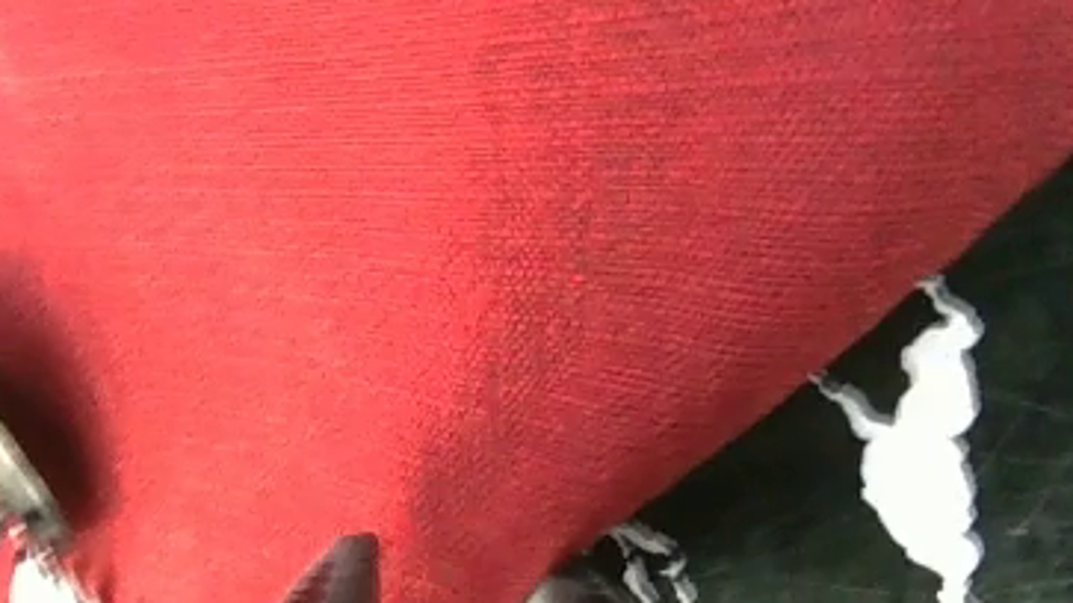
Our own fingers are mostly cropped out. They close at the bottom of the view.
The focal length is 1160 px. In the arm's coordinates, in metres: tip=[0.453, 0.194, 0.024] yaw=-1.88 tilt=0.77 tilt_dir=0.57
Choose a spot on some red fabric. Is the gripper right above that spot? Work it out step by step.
Red fabric: at (424, 104)
Going straight down, the gripper lands at: (468, 567)
Gap right in the image ≈ -0.006 m
Gap up in the image ≈ 0.058 m
Image right, in the arm's axes = (cos(yaw), sin(yaw)) = (cos(-1.88), sin(-1.88)) = (-0.304, -0.953)
Image up, in the arm's axes = (-sin(yaw), cos(yaw)) = (0.953, -0.304)
Move = gap right · image right + gap up · image up = -0.006 · (-0.304, -0.953) + 0.058 · (0.953, -0.304) = (0.057, -0.012) m
Goal = tip + move = (0.453, 0.194) + (0.057, -0.012) = (0.510, 0.182) m
Length of the move = √(0.057² + (-0.012)²) = 0.058 m
Lined up (within 0.02 m)? 0.058 ≥ 0.02, so no
